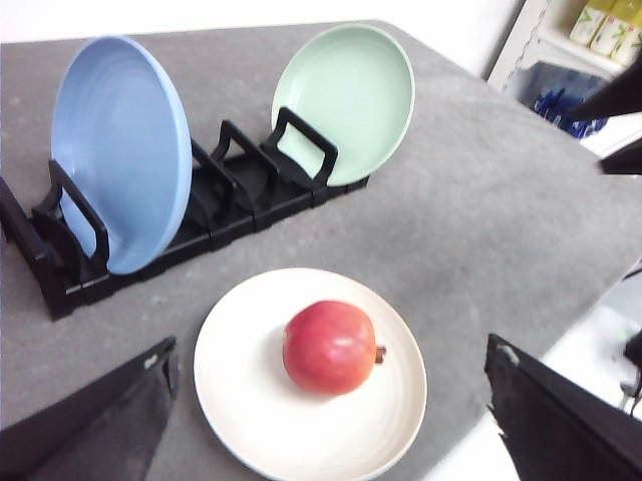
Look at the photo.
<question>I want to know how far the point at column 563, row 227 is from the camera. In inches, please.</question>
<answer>27.0 inches</answer>
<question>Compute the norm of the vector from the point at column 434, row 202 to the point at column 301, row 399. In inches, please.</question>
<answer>14.4 inches</answer>
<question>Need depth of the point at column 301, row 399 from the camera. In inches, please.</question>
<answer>15.5 inches</answer>
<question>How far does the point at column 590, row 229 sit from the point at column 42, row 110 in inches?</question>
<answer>31.1 inches</answer>
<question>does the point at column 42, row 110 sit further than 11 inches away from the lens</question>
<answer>yes</answer>
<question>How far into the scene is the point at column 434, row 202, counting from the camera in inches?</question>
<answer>25.7 inches</answer>
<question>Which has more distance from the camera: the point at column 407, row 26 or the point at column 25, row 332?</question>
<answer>the point at column 407, row 26</answer>
